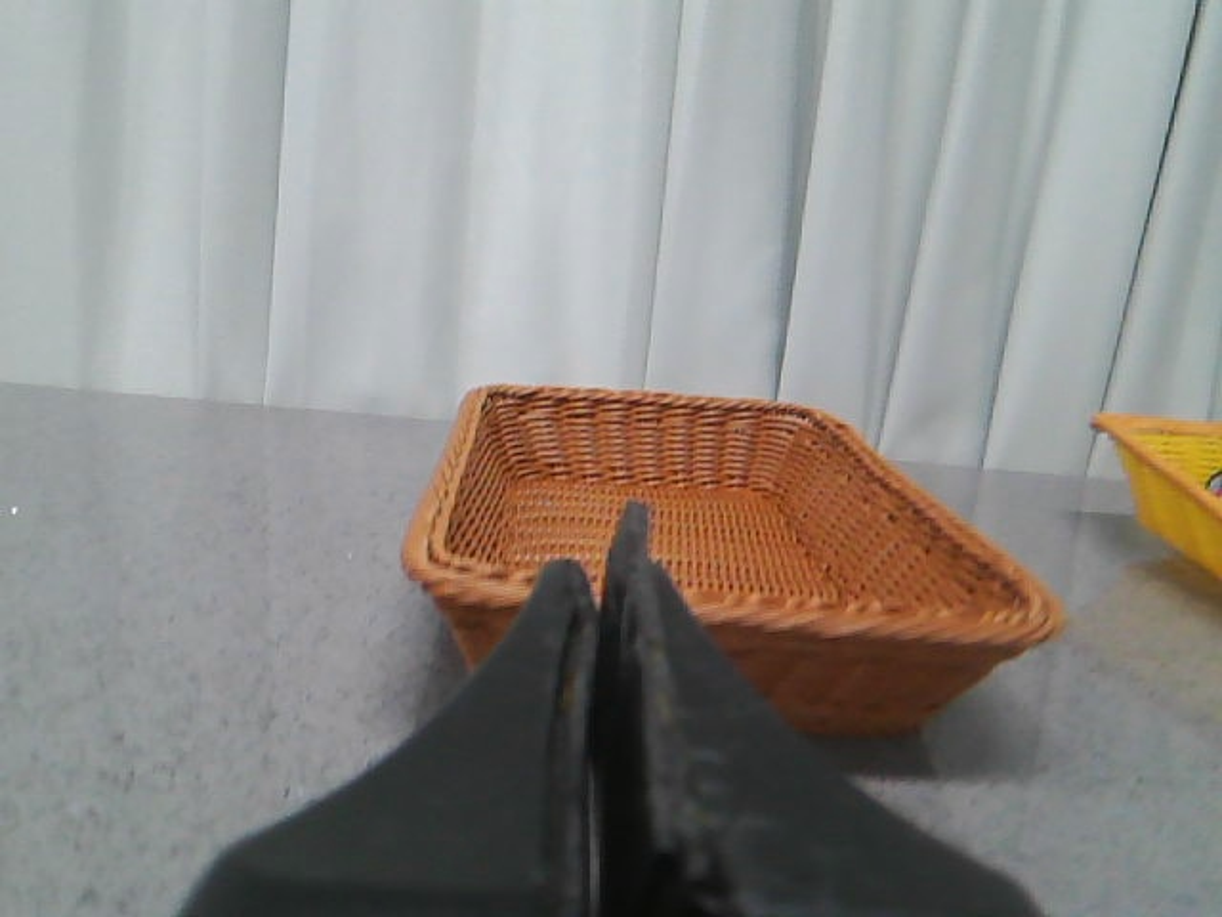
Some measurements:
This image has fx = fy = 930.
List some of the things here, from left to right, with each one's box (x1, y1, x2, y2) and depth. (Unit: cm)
1. white curtain: [0, 0, 1222, 474], 78.5 cm
2. brown plastic basket: [403, 386, 1062, 734], 46.2 cm
3. yellow plastic basket: [1092, 415, 1222, 577], 57.0 cm

